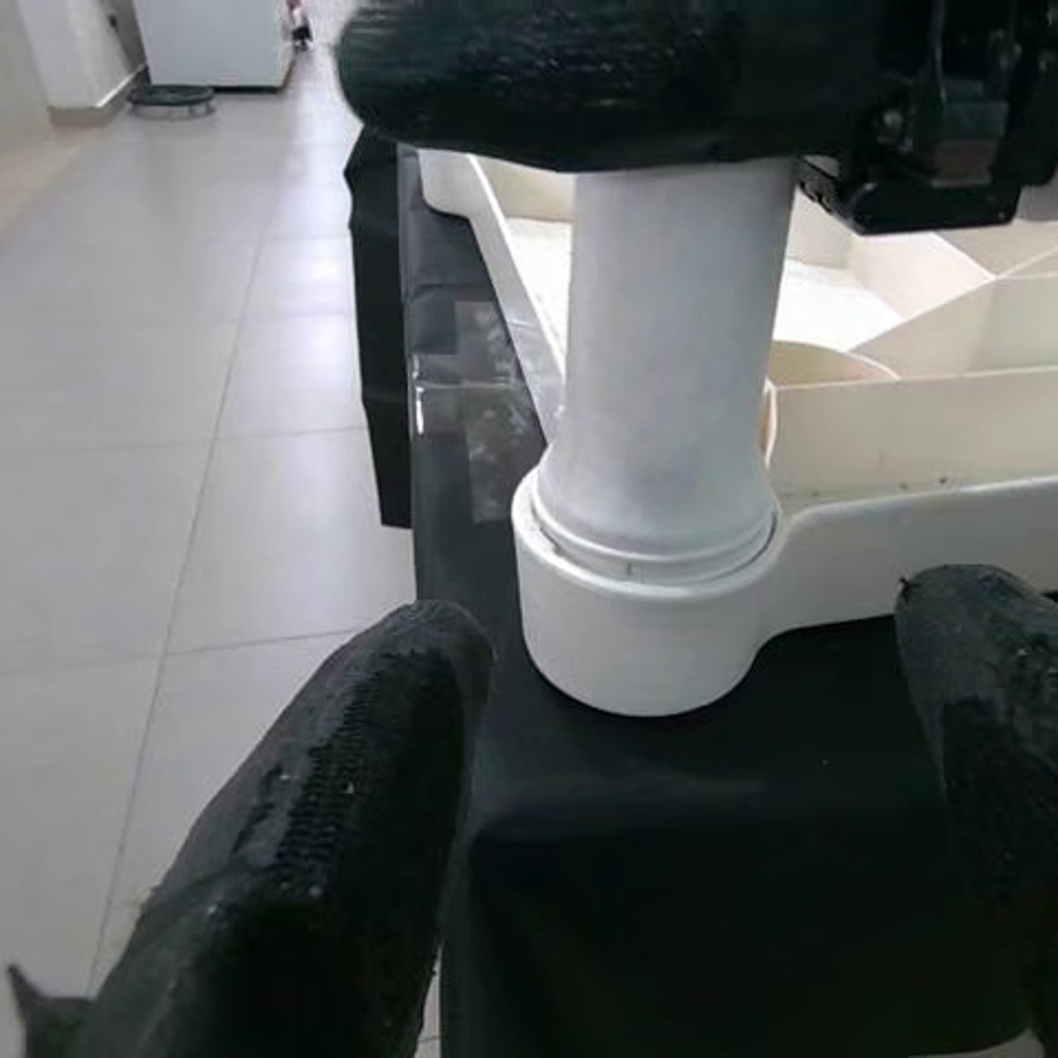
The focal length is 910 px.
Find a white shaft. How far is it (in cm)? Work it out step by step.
Location: (653, 479)
Edges: (568, 363), (763, 374)
Size in pixels = sqrt((763 - 568)^2 + (374 - 363)^2) = 195 px
Real size: about 3.5 cm
Depth = focal length * real size / size in pixels = 910 * 3.5 / 195 = 16.3 cm
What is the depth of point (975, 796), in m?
0.08
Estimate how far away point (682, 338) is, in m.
0.15
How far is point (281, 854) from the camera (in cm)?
6.1
